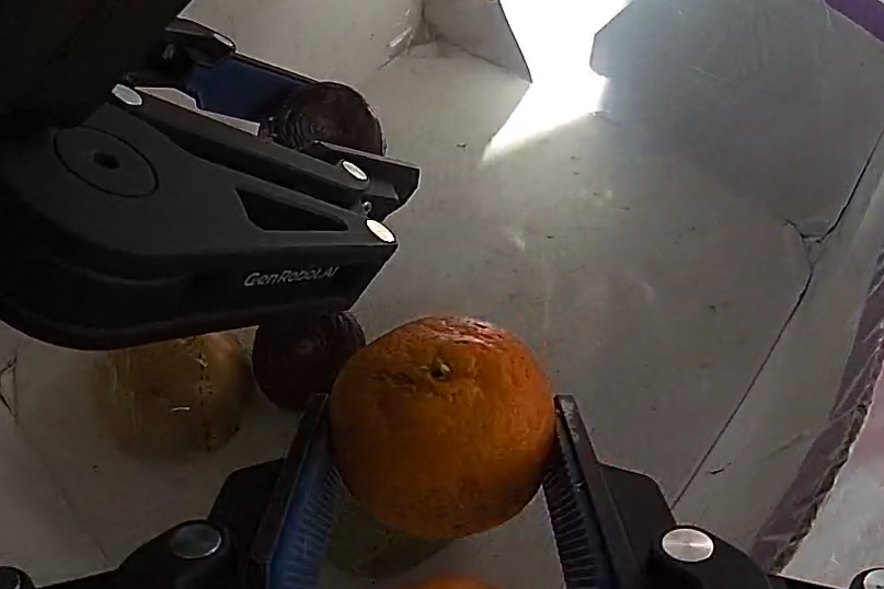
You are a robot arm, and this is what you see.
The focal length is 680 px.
Question: The orange at x=444, y=423 or the tan round fruit at x=170, y=395, which one's closer?
Answer: the orange

Question: distance from the tan round fruit at x=170, y=395 to the greenish fruit at x=372, y=543?
Answer: approx. 0.086 metres

Question: Range to the greenish fruit at x=372, y=543?
Answer: approx. 0.188 metres

